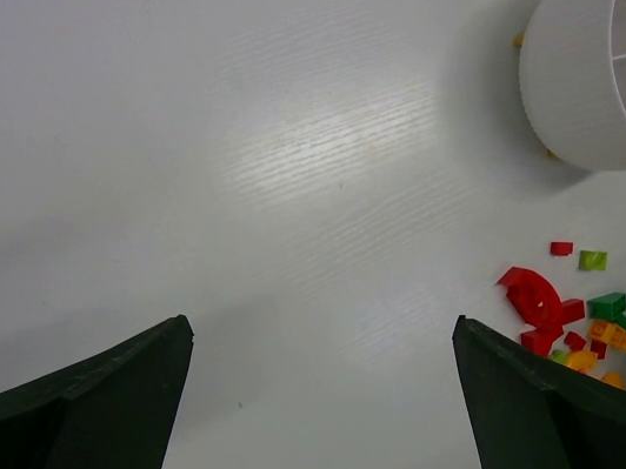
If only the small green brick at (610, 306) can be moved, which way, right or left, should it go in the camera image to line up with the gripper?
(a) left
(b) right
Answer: (a)
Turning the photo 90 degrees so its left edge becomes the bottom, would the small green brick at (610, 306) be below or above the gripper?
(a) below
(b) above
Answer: (b)
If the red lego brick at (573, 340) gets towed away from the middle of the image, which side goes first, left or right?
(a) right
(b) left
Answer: (a)
